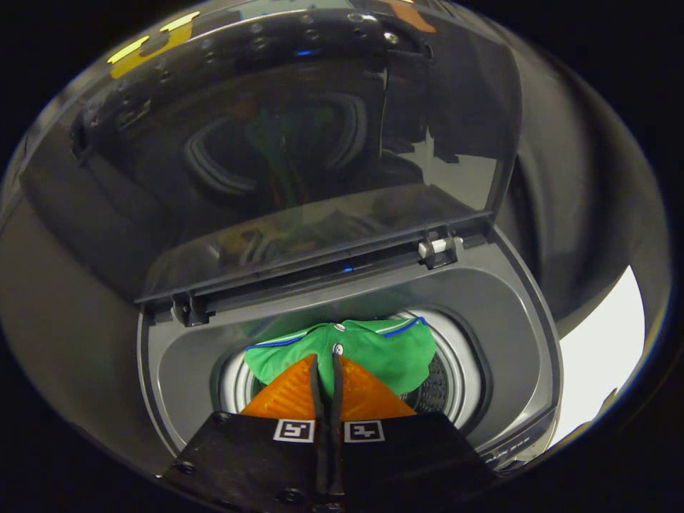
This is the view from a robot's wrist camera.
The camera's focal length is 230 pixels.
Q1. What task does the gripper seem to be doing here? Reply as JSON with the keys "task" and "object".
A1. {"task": "putting laundry into or taking it out of a washing machine", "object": "green cloth item"}

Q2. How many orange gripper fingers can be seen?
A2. There are two orange gripper fingers.

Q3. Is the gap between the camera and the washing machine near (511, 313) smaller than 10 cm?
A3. No

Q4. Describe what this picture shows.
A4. A gripper with orange fingers holds a green cloth item with blue and white trim over the open drum of a grey top-loading washing machine.

